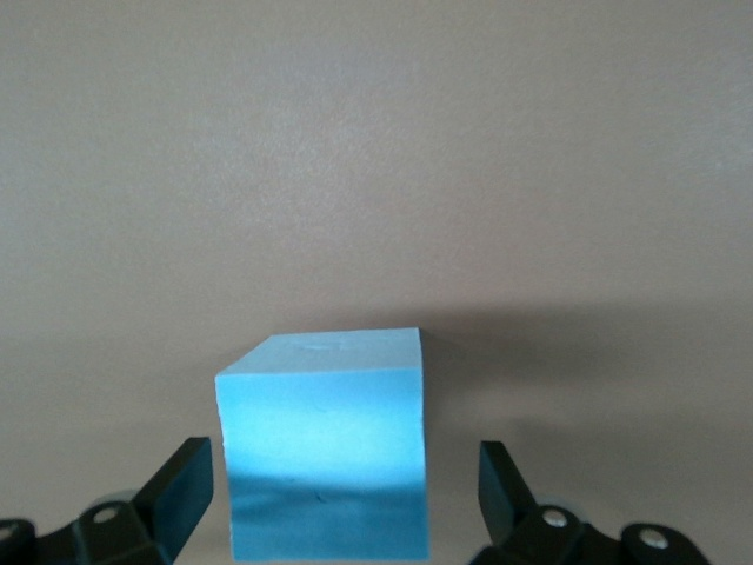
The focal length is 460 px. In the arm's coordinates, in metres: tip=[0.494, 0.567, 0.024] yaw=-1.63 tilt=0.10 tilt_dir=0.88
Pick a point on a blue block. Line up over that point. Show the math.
Blue block: pixel (322, 409)
Going straight down, the gripper lands at: (349, 450)
Error right in the image ≈ -0.002 m
Error up in the image ≈ 0.028 m
Image right, in the arm's axes = (cos(yaw), sin(yaw)) = (cos(-1.63), sin(-1.63)) = (-0.059, -0.998)
Image up, in the arm's axes = (-sin(yaw), cos(yaw)) = (0.998, -0.059)
Move = error right × image right + error up × image up = -0.002 × (-0.059, -0.998) + 0.028 × (0.998, -0.059) = (0.028, 0.000) m
New position = tip + move = (0.494, 0.567) + (0.028, 0.000) = (0.522, 0.567) m
Length of the move = √(0.028² + 0.000²) = 0.028 m
Lined up before the move (within 0.02 m)? 0.028 ≥ 0.02, so no
